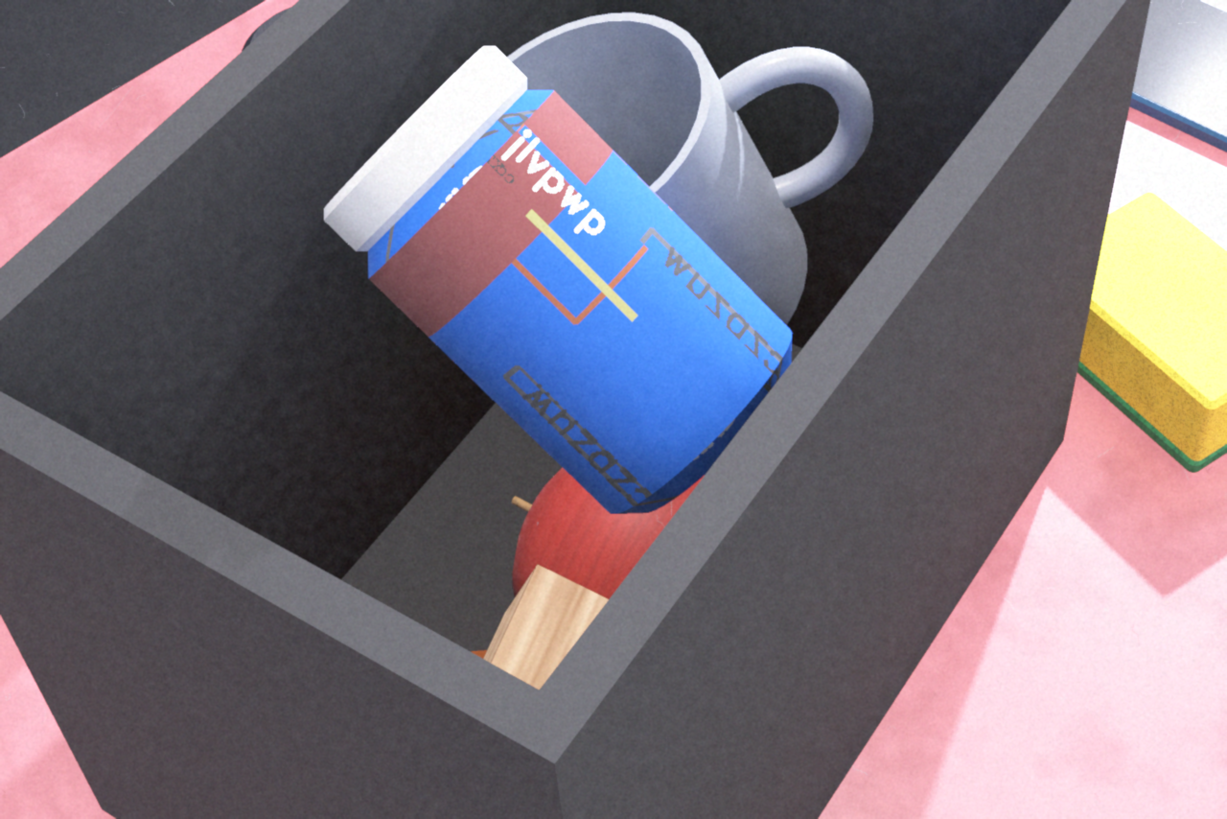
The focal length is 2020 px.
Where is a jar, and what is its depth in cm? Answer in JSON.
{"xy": [563, 286], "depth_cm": 48.3}
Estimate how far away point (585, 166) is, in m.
0.490
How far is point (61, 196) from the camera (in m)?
0.843
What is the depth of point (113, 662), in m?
0.540
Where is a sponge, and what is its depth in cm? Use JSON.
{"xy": [1162, 330], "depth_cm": 71.5}
